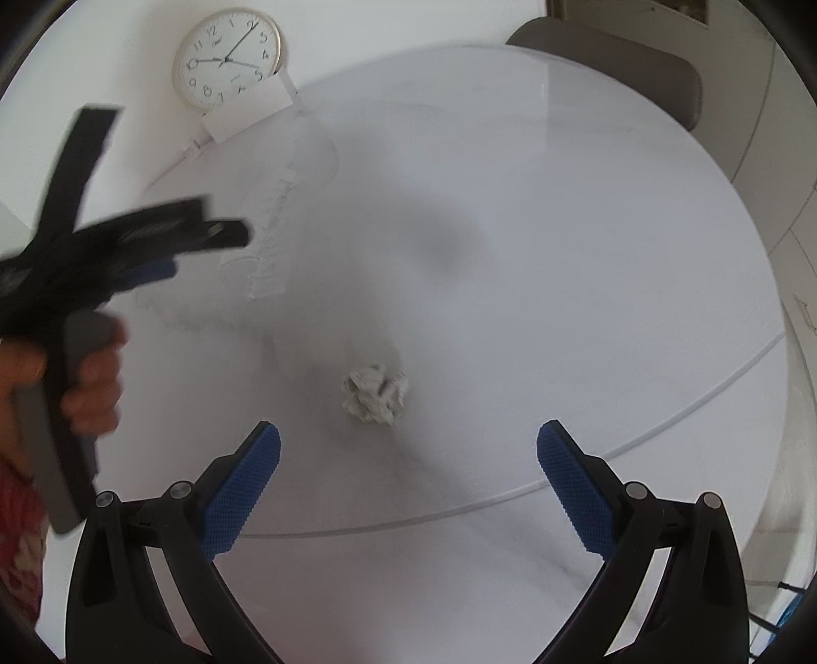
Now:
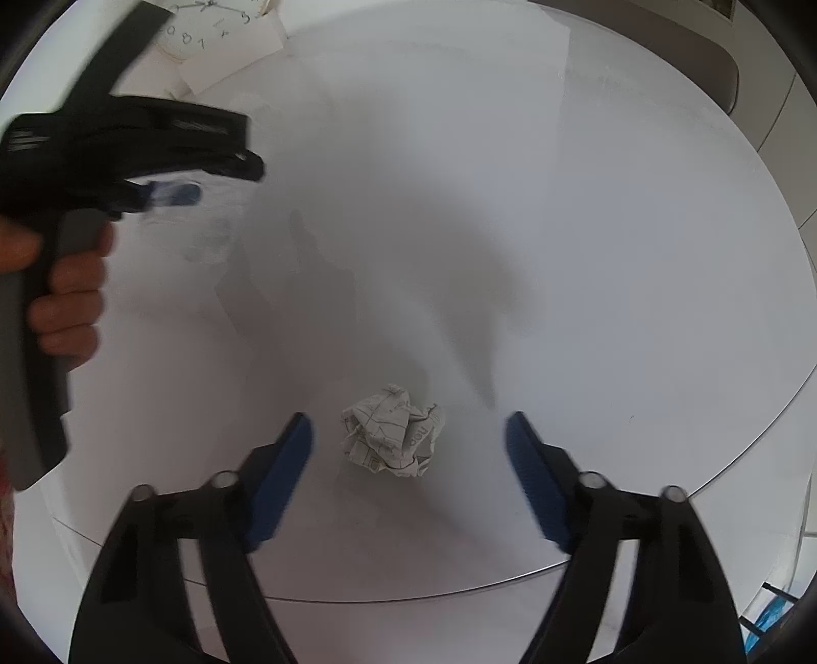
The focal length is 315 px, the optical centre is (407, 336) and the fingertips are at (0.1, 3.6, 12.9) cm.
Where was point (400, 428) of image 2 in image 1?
[378, 389]
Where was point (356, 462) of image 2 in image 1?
[352, 413]
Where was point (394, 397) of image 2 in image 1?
[375, 369]
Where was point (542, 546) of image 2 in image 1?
[496, 474]
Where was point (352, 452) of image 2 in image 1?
[349, 405]
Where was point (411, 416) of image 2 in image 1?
[385, 380]
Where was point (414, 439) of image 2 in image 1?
[388, 396]
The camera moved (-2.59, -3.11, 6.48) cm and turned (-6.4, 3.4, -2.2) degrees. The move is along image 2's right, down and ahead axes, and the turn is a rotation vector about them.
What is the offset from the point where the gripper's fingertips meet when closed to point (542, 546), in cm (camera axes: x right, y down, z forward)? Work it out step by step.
In image 1: (496, 474)
Lens distortion: too large to triangulate
Estimated depth ≈ 11.0 cm
Right of the camera ≈ 6.1 cm
Down from the camera ≈ 9.5 cm
From the fingertips = (right, down, depth) − fingertips = (6.1, 9.5, 11.0) − (0.1, 3.6, 12.9) = (6.0, 5.9, -1.9) cm
Between the fingers? no
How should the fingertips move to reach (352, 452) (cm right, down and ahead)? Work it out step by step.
In image 1: (349, 405)
Lens distortion: small
Without the rotation = (349, 405) rotated by (6.4, -3.4, 2.2) degrees = (329, 367)
Disparity in y = 367 − 452 = -85 px
Pixels from centre = 367 − 336 = 31 px
Depth = (focal length × move down − pixels from centre × move ahead) / disparity = (315 × (-3.11) − 31 × 6.48) / (-85) = (-979.65 − 200.88) / (-85) = -1180.53 / (-85) = 13.9 cm
Right of the camera ≈ -2.6 cm
Down from the camera ≈ 5.4 cm
From the fingertips = (right, down, depth) − fingertips = (-2.6, 5.4, 13.9) − (0.1, 3.6, 12.9) = (-2.7, 1.8, 1.0) cm
Between the fingers? no
